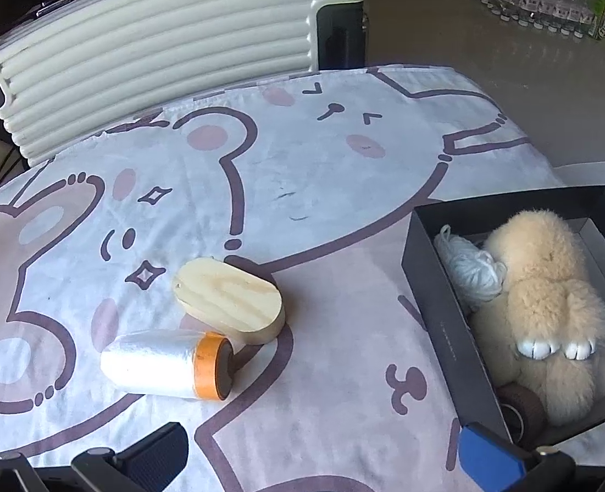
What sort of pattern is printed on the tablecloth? Cartoon animal faces with thick outlines
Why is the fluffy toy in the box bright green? The fluffy toy isn't green; it's a light tan or beige colour.
At what distance from the camera does point <267, 183> appear? Round it. About 16 inches.
Camera-to-box @ <440, 309> range? Round it. About 10 inches.
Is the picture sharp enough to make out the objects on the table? Yes, the objects on the table are reasonably clear and easy to make out.
Check whether the distance from the camera to the oval wooden block @ <231, 301> is below 20 inches. Answer yes or no. Yes.
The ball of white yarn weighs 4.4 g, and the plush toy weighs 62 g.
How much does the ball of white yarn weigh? 4.4 g
Range to point <404, 191>? Round it. About 15 inches.
